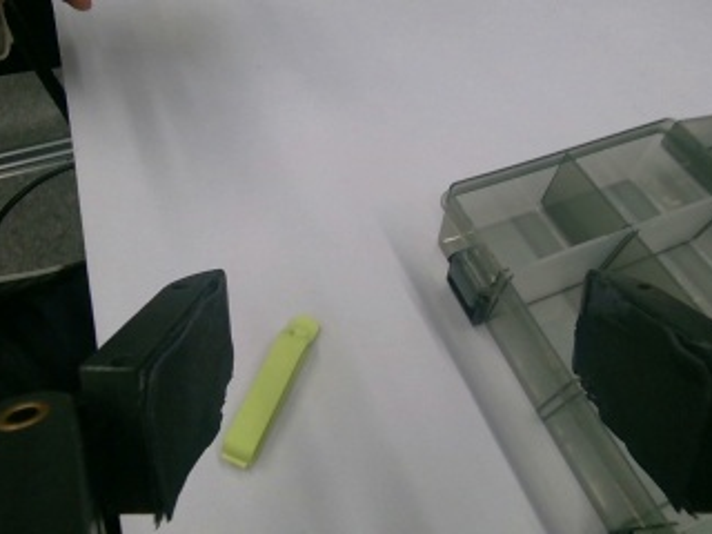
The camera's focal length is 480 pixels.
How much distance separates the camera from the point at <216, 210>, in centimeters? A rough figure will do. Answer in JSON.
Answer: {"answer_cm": 26}
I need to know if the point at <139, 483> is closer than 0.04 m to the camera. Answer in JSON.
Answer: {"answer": false}
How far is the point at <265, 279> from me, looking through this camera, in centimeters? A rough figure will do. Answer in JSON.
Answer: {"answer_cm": 23}
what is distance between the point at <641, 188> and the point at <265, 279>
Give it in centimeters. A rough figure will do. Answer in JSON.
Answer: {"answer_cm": 21}
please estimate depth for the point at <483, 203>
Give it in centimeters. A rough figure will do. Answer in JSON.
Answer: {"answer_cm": 23}
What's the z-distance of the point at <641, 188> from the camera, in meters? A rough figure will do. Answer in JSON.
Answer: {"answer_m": 0.27}
